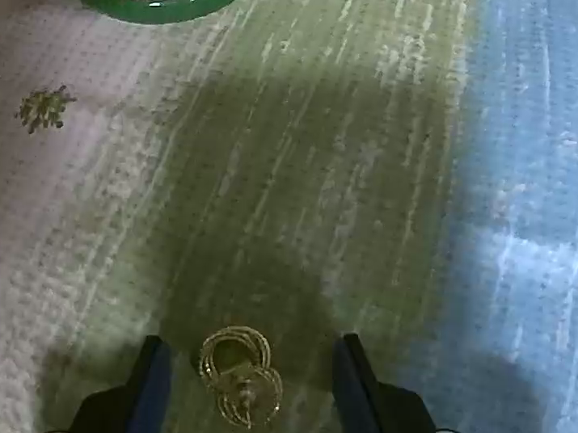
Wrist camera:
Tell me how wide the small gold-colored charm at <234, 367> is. about 0.6 inches
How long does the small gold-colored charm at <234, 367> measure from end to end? about 1.0 inches
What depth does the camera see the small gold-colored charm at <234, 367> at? about 4.7 inches
